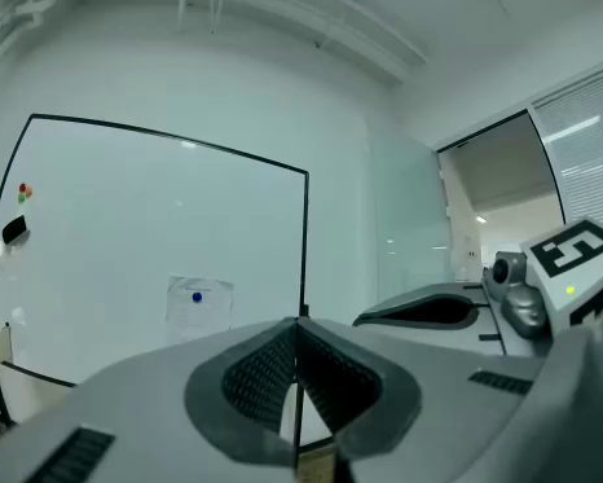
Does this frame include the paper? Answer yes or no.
yes
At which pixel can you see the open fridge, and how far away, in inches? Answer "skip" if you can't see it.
skip
